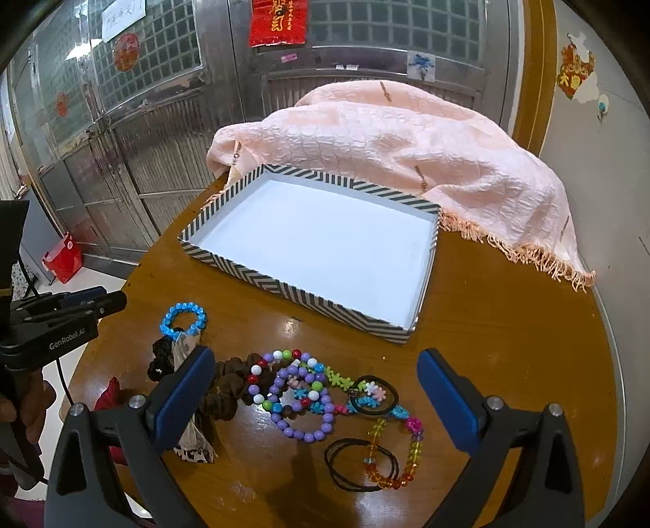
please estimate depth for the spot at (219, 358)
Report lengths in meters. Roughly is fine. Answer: 0.24 meters
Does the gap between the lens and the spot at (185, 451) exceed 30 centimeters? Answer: no
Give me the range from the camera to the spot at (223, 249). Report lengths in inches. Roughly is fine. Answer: 14 inches
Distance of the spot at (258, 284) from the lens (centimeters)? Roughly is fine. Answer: 29 centimeters
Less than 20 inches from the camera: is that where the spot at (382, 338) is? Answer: yes
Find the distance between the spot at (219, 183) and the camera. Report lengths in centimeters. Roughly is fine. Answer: 50 centimeters
